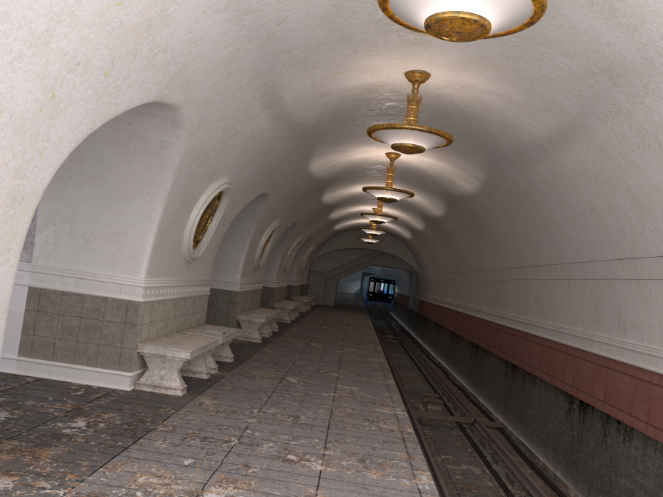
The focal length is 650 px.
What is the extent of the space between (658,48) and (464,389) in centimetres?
1376

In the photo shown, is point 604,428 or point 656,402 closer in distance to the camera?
point 656,402

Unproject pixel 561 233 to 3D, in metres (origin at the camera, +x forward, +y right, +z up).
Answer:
(9.59, 3.37, 0.23)

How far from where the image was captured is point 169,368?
721 cm

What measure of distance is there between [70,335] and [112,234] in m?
1.20

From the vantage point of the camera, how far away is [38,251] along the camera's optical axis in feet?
23.6

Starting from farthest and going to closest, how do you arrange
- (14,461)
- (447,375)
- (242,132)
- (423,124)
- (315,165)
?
1. (447,375)
2. (315,165)
3. (423,124)
4. (242,132)
5. (14,461)

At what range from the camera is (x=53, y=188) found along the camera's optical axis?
7.08 metres

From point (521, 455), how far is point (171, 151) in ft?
25.2

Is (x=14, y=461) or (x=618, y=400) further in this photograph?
(x=618, y=400)

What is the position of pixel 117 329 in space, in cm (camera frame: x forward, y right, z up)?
(711, -235, -89)

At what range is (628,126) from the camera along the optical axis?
20.2 feet

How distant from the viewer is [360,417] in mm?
7313

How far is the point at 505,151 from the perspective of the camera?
30.7 feet

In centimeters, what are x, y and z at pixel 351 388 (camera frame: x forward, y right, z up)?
(918, 28, -197)

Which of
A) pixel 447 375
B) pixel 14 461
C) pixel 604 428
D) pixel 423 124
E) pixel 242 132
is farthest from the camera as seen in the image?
pixel 447 375

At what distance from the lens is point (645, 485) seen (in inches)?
280

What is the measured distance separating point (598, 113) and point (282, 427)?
14.3 ft

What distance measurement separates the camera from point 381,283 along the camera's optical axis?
48196mm

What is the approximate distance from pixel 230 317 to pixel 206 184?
5.43 meters

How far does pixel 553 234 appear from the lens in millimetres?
9963

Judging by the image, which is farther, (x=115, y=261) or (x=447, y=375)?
(x=447, y=375)

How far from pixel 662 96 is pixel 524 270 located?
23.5 ft
